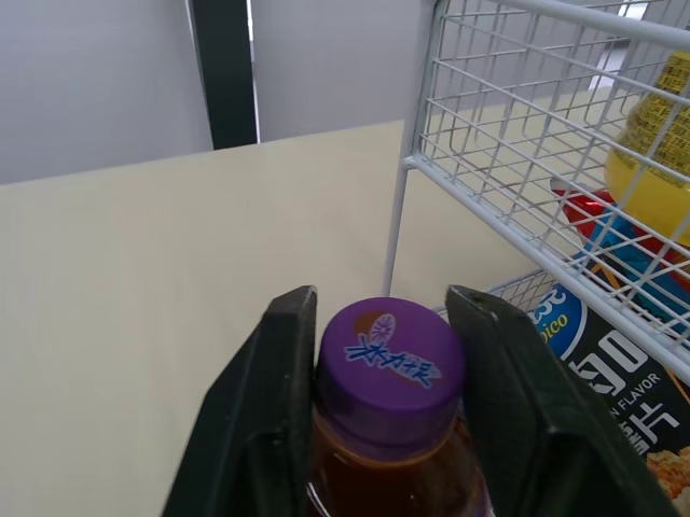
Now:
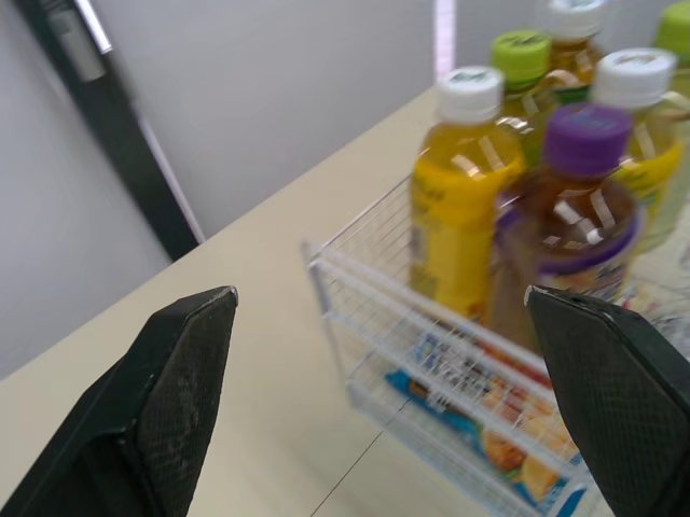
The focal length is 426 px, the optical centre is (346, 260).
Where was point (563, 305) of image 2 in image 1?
on the gripper
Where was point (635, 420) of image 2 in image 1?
on the gripper
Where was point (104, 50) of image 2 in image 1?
out of view
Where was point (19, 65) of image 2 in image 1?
out of view
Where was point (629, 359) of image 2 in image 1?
on the gripper
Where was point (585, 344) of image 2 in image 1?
on the gripper
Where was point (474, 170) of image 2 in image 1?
out of view
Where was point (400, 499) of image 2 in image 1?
out of view
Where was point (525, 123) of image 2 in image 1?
out of view
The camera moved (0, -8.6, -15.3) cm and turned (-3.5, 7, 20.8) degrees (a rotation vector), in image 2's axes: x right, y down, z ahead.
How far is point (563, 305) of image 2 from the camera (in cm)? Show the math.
Same point in image 1: it moves with the camera, so can't triangulate
Estimated depth ~ 8.8 cm
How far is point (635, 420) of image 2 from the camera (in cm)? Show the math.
Same point in image 1: it moves with the camera, so can't triangulate
Estimated depth ~ 6.6 cm
